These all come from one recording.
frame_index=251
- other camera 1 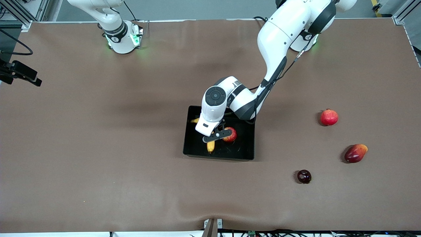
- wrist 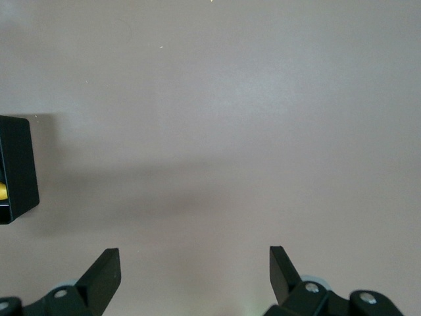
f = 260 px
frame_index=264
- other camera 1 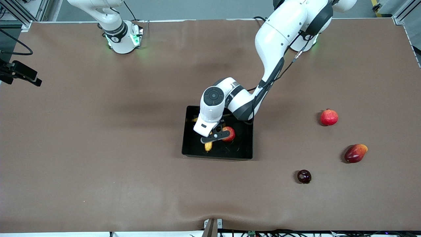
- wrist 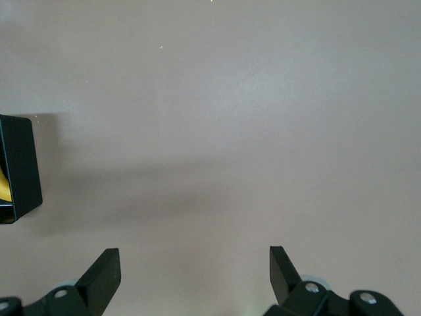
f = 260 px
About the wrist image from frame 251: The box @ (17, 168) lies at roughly 22 in from the camera.
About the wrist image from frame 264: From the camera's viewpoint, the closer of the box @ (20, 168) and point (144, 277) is the box @ (20, 168).
